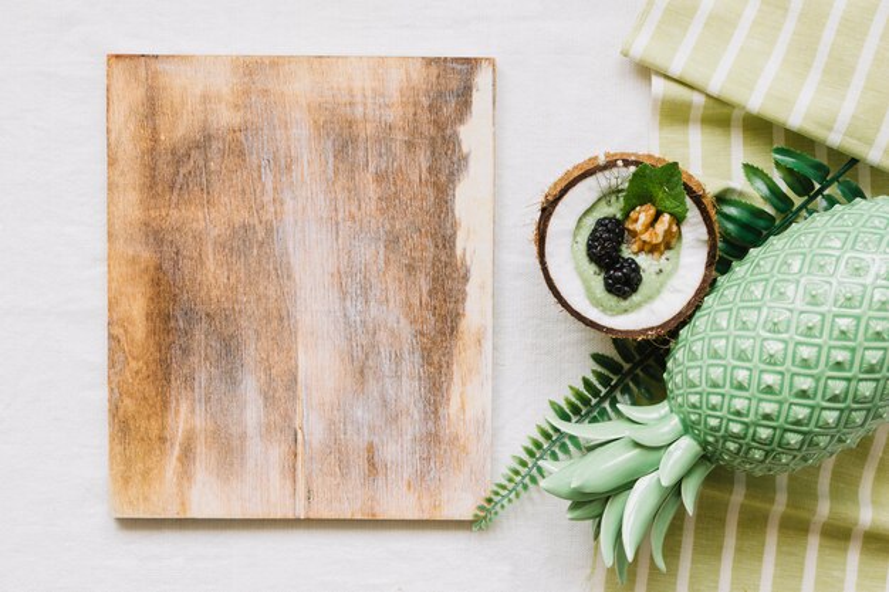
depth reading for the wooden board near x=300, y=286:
0.856 m
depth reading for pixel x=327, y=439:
0.861 m
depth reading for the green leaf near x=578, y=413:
0.830 m
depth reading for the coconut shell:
0.779 m
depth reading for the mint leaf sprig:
0.768 m
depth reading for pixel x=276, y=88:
0.845 m
